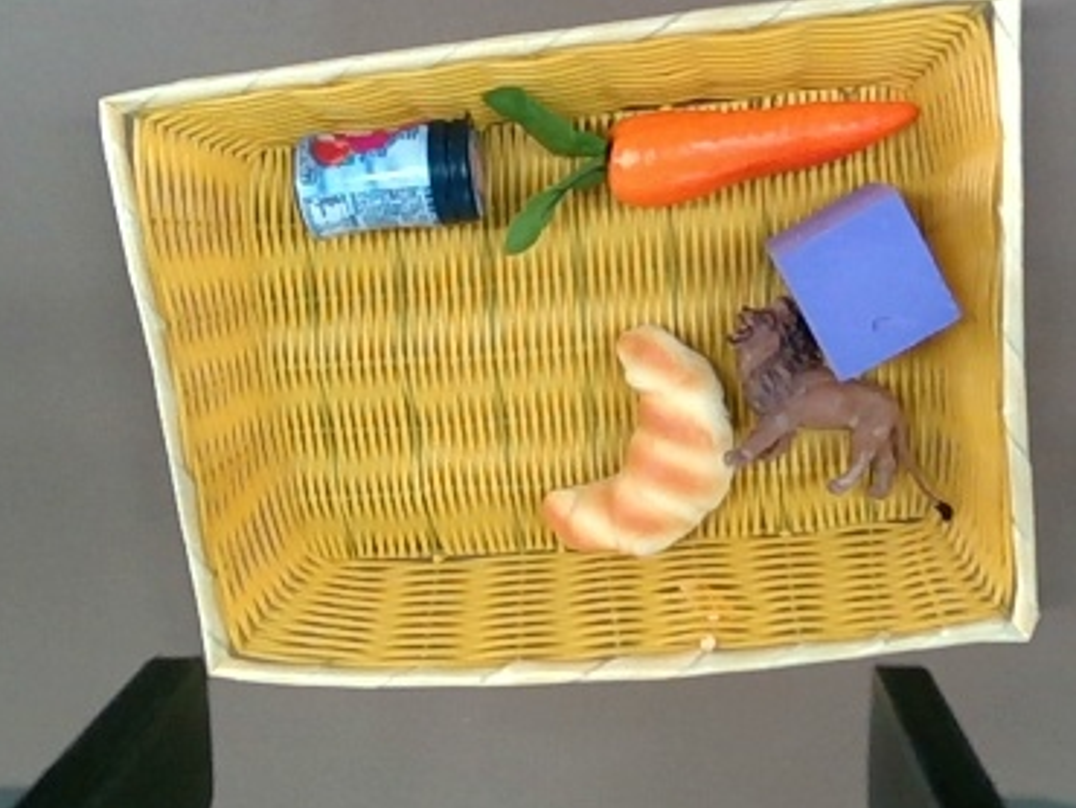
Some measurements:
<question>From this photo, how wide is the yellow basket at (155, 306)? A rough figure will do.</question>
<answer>roughly 383 millimeters</answer>
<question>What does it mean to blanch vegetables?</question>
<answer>boil briefly, then cool quickly</answer>
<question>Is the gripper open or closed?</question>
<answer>The gripper is open.</answer>
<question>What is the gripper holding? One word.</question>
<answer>Nothing</answer>
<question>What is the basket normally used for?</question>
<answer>holding or carrying things</answer>
